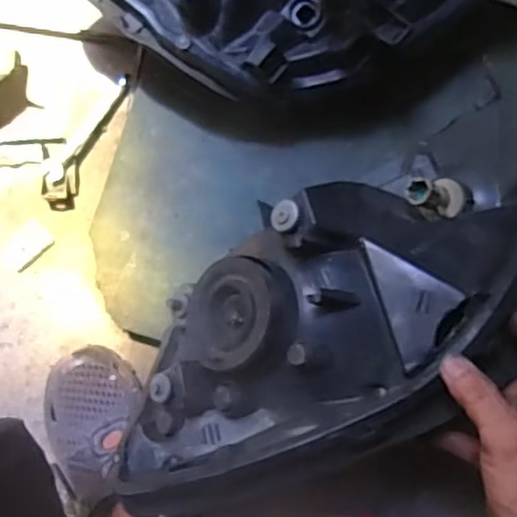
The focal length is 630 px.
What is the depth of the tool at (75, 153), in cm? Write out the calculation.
Edge pixels: (124, 75), (57, 211)
True span across the view ≈ 17.0 cm
Apparent span = sqrt((124 - 57)^2 + (211 - 75)^2) = 152 px
Distance = focal length * true span / apparent span = 630 * 17.0 / 152 = 70.5 cm
